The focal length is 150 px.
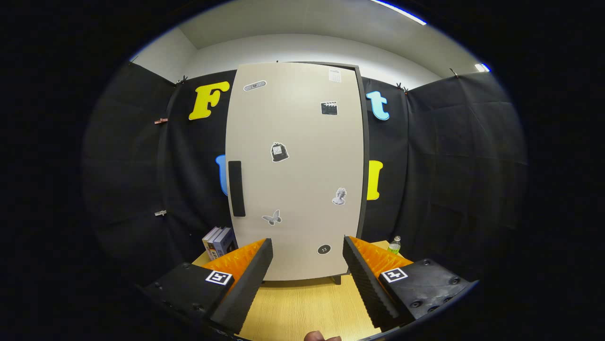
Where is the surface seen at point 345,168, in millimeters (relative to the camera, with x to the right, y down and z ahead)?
(104, -24, 398)

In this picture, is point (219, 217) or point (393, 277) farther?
point (219, 217)

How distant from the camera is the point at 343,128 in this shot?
38.5 cm

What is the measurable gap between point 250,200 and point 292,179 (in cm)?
11.8

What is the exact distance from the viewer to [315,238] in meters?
0.404

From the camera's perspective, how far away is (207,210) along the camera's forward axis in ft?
2.663

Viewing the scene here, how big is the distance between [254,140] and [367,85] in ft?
3.475

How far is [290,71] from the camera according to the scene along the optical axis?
33.6cm

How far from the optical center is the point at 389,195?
103.2 cm

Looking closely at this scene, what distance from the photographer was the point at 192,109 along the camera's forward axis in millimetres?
744

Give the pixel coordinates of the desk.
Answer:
[302,308]

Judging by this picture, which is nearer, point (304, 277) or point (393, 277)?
point (393, 277)

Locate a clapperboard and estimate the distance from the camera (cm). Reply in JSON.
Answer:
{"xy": [329, 108], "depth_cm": 37.2}

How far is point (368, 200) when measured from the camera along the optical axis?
1.011m

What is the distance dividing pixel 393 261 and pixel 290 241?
34.8 centimetres

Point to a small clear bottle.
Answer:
[395,245]

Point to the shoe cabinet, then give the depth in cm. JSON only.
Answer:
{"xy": [295, 170], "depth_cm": 37.2}

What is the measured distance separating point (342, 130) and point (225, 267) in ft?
1.321

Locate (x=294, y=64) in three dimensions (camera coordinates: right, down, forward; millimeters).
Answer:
(-34, -371, 333)

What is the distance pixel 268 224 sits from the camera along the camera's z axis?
0.373 m

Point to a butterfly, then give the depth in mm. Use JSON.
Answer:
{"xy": [273, 219], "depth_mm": 374}

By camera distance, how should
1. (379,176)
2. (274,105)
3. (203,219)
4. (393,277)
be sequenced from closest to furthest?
1. (393,277)
2. (274,105)
3. (203,219)
4. (379,176)

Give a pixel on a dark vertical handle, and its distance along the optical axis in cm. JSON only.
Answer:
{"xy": [236, 188], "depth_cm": 33.8}
